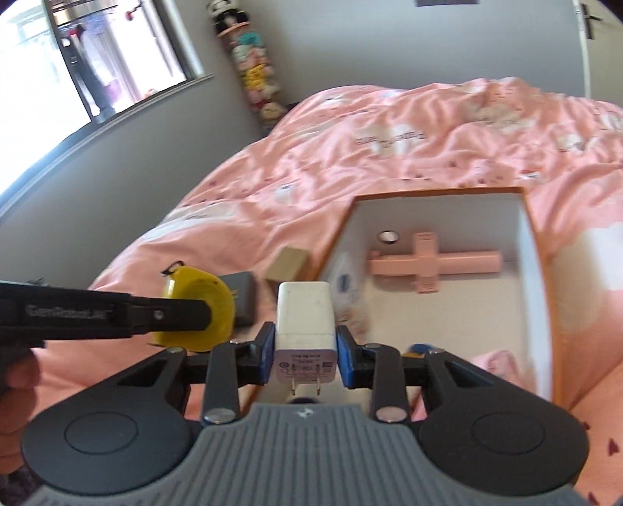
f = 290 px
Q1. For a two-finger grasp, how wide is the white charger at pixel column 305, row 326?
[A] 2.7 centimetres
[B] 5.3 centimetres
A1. [A]

